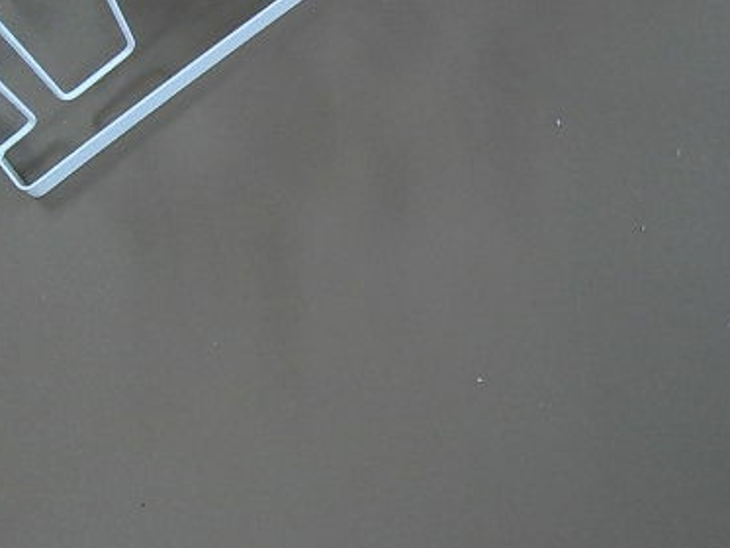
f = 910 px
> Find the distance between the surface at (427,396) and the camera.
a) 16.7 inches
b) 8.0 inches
a
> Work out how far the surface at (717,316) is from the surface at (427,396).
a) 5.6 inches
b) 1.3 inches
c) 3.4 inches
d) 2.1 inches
a
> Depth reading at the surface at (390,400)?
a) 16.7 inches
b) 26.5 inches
a
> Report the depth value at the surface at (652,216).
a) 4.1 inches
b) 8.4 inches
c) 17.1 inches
c
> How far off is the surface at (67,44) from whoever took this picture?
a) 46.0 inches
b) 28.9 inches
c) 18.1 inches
c
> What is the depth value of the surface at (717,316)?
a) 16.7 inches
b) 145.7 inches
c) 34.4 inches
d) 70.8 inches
a
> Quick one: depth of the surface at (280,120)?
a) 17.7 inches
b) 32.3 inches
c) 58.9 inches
a
